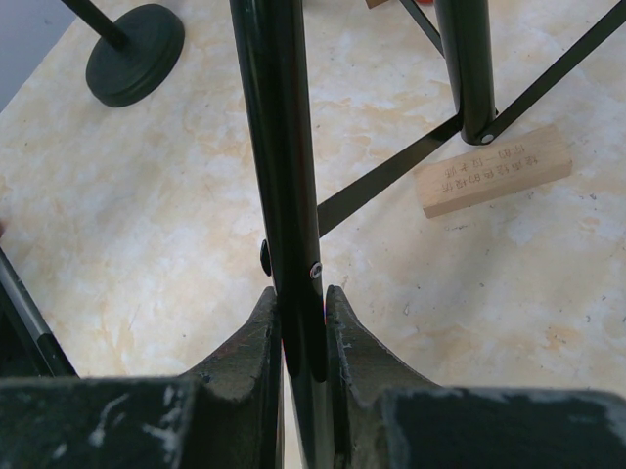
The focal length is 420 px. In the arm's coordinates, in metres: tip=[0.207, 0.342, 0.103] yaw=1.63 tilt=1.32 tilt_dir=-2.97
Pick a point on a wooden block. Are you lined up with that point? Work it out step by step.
Wooden block: at (514, 165)
Where the gripper would land, going straight down: (380, 341)
Gap right in the image ≈ 0.080 m
Gap up in the image ≈ 0.078 m
Image right, in the arm's axes = (cos(yaw), sin(yaw)) = (cos(1.63), sin(1.63)) = (-0.059, 0.998)
Image up, in the arm's axes = (-sin(yaw), cos(yaw)) = (-0.998, -0.059)
Move = gap right × image right + gap up × image up = 0.080 × (-0.059, 0.998) + 0.078 × (-0.998, -0.059) = (-0.083, 0.075) m
Goal = tip + move = (0.207, 0.342) + (-0.083, 0.075) = (0.124, 0.417) m
Distance to move = √((-0.083)² + 0.075²) = 0.112 m
Lined up (within 0.02 m)? 0.112 ≥ 0.02, so no
